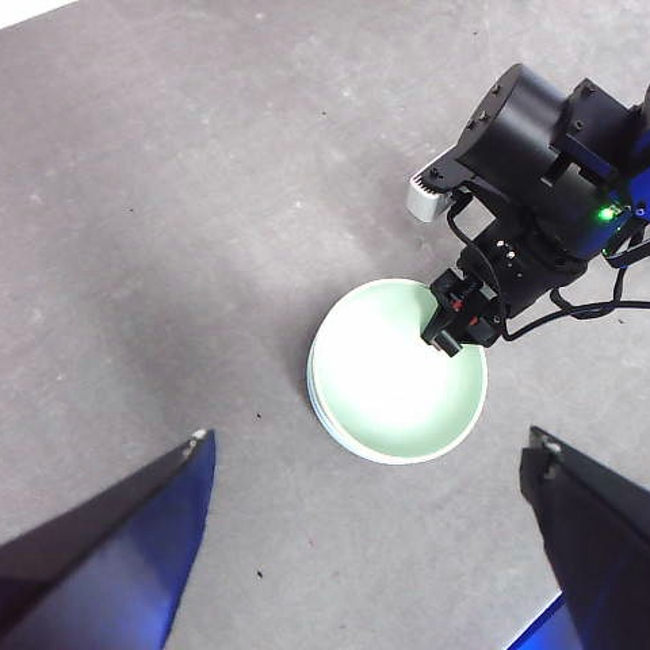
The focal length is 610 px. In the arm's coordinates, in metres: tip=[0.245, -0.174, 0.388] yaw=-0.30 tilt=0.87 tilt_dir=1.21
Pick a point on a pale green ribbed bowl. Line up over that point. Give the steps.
Pale green ribbed bowl: at (394, 400)
Spot straight below the gripper: (337, 615)
Error right in the image ~ 0.041 m
Error up in the image ~ 0.152 m
Image right, in the arm's axes = (cos(yaw), sin(yaw)) = (cos(-0.30), sin(-0.30)) = (0.955, -0.296)
Image up, in the arm's axes = (-sin(yaw), cos(yaw)) = (0.296, 0.955)
Move = error right * image right + error up * image up = 0.041 * (0.955, -0.296) + 0.152 * (0.296, 0.955) = (0.084, 0.133) m
Goal = tip + move = (0.245, -0.174) + (0.084, 0.133) = (0.329, -0.041) m
Distance to move = sqrt(0.084**2 + 0.133**2) = 0.157 m
Already lined up (within 0.02 m)? 0.157 >= 0.02, so no
